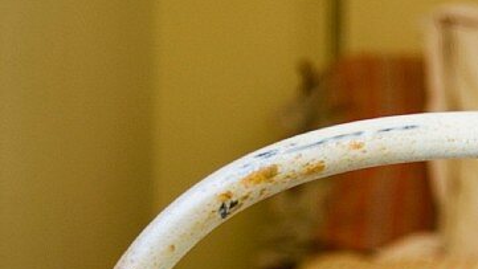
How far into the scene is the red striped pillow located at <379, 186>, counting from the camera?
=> about 9.5 ft
